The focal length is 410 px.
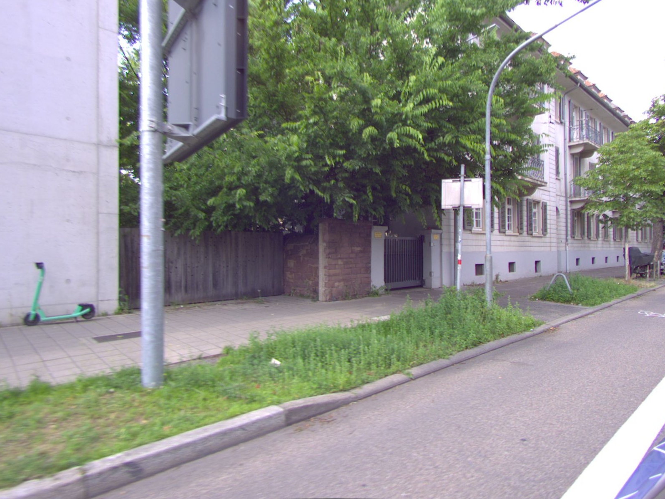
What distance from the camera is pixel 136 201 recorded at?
9674 millimetres

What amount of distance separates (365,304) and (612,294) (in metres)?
8.15

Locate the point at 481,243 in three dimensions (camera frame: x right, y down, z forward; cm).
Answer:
(606, -22, 1678)

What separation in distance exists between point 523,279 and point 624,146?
271 inches

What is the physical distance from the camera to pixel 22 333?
724 cm

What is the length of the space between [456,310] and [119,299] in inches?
296

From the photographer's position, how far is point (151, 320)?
27.3ft

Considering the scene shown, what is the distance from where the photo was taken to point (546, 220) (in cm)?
2126

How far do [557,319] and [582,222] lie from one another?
20.7 meters

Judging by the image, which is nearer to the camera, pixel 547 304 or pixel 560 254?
pixel 547 304

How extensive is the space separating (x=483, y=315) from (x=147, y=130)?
268 inches

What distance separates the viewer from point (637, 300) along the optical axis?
1248 centimetres

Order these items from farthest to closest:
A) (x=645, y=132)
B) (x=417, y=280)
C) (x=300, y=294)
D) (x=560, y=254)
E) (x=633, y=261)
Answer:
(x=560, y=254)
(x=633, y=261)
(x=645, y=132)
(x=417, y=280)
(x=300, y=294)

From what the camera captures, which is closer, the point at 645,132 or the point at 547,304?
the point at 547,304

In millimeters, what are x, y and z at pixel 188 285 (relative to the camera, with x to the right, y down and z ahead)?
(-3798, 911, 10869)

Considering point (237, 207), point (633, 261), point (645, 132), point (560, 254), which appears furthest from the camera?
point (560, 254)

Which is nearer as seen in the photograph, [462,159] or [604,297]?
[462,159]

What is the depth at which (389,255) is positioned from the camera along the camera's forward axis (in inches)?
535

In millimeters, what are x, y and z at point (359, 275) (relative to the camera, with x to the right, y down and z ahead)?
(785, 714, 11883)

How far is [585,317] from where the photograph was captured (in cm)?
970

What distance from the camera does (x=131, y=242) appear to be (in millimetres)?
9945

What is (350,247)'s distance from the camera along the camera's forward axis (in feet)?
38.3

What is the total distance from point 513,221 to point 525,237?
1.45 meters
